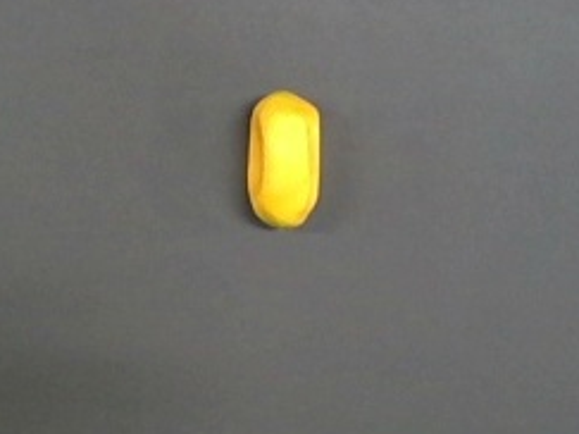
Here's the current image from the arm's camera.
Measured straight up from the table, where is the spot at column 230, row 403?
about 0.0cm
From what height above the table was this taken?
about 58.0cm
